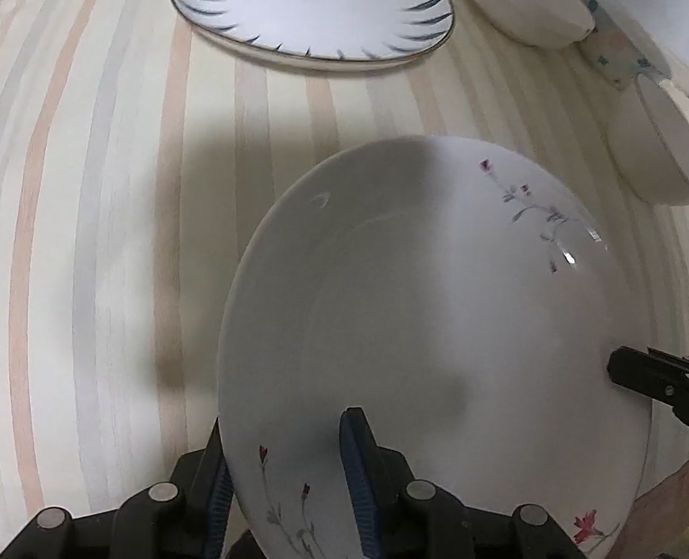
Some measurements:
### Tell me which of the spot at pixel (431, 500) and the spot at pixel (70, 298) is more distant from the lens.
The spot at pixel (70, 298)

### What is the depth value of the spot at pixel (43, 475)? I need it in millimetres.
114 millimeters

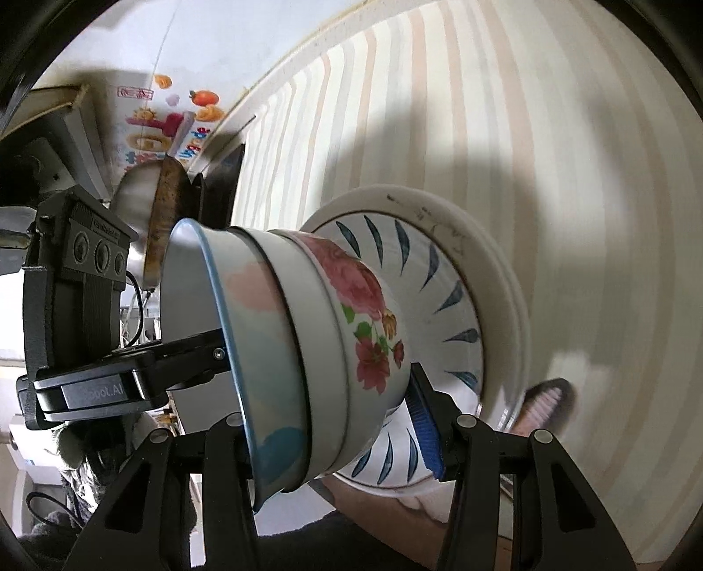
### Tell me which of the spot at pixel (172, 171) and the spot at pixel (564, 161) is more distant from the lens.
The spot at pixel (172, 171)

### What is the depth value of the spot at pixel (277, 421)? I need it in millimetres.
64 millimeters

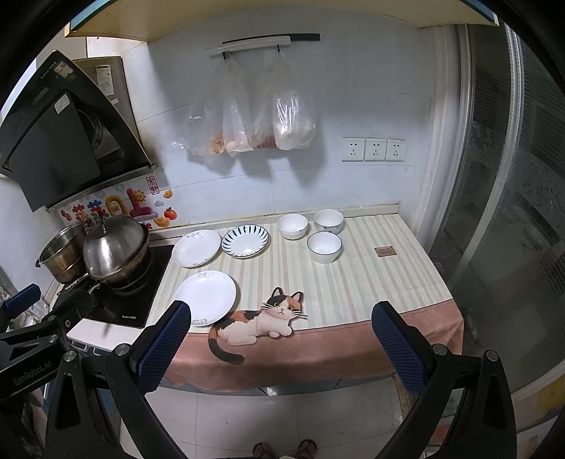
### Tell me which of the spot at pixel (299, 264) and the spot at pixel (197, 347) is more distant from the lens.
The spot at pixel (299, 264)

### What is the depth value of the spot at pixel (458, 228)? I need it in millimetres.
611 millimeters

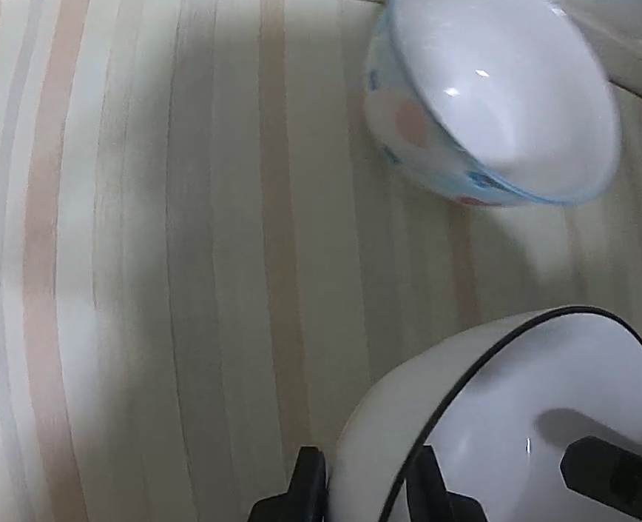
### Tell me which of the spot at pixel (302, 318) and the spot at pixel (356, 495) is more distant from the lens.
The spot at pixel (302, 318)

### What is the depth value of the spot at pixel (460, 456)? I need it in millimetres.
144 millimeters

